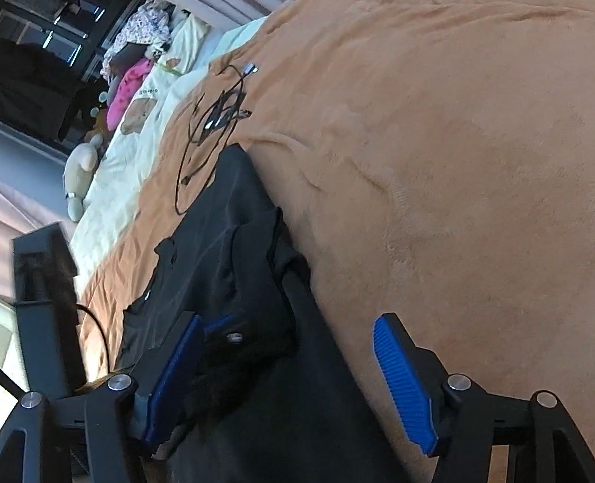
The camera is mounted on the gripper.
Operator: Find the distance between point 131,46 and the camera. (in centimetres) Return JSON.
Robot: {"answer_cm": 118.0}
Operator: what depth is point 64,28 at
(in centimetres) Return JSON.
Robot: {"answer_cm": 119.4}
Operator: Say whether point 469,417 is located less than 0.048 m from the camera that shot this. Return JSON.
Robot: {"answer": false}
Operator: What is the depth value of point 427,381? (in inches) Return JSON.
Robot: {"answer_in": 3.0}
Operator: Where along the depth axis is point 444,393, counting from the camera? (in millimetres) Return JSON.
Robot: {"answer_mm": 72}
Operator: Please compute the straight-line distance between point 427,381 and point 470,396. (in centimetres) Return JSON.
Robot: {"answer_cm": 1.3}
